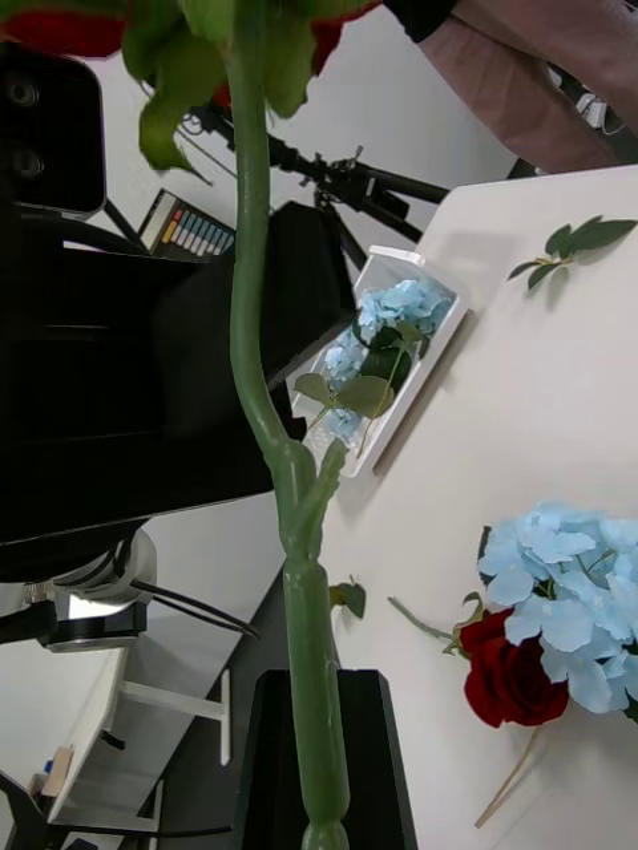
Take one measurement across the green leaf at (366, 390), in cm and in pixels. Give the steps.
Real size ≈ 7.4 cm
Opposite edges: (358, 414), (372, 376)
Size in pixels = √((372 − 358)² + (414 − 376)²) = 40 px
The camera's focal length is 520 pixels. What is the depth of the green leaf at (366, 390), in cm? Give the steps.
Depth = focal length × real size / size in pixels = 520 × 7.4 / 40 = 96.2 cm
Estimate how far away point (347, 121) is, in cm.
220.5
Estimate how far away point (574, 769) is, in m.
0.382
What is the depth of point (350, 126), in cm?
221.5
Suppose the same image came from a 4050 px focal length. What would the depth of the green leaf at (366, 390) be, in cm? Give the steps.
Depth = focal length × real size / size in pixels = 4050 × 7.4 / 40 = 749.2 cm
